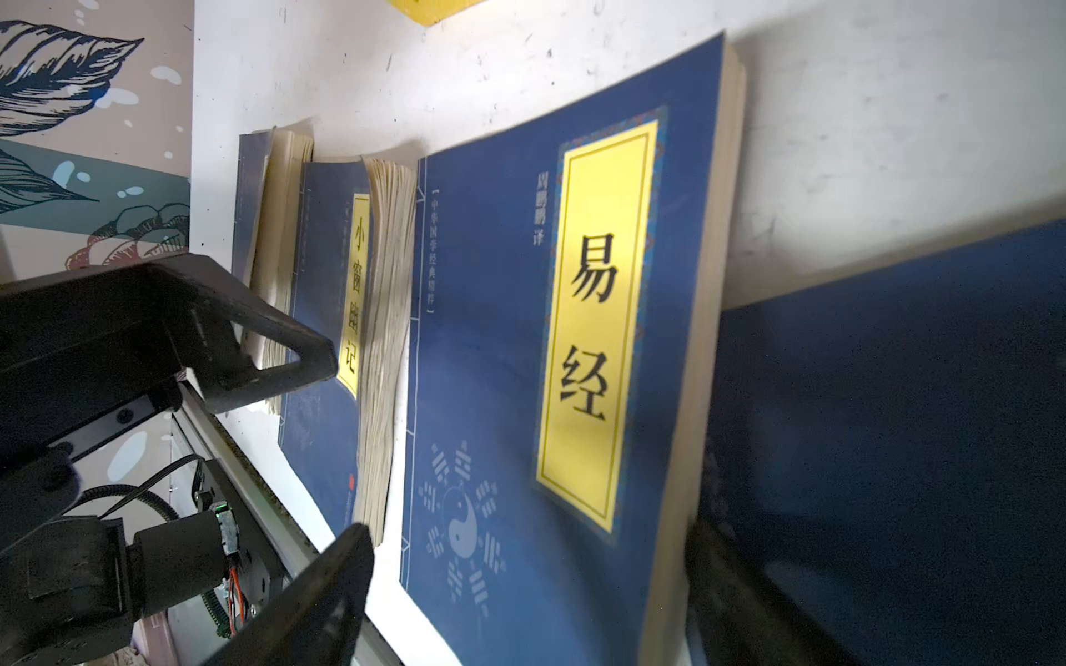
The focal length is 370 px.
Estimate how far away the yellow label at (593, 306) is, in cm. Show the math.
Physical span ≈ 9.2 cm
Edges: (573, 505), (611, 136)
Span in pixels = sqrt((611 - 573)^2 + (505 - 136)^2) = 371 px
Depth = focal length * physical span / span in pixels = 370 * 9.2 / 371 = 9.2 cm
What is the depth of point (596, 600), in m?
0.097
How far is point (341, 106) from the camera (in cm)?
22.3
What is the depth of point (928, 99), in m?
0.075
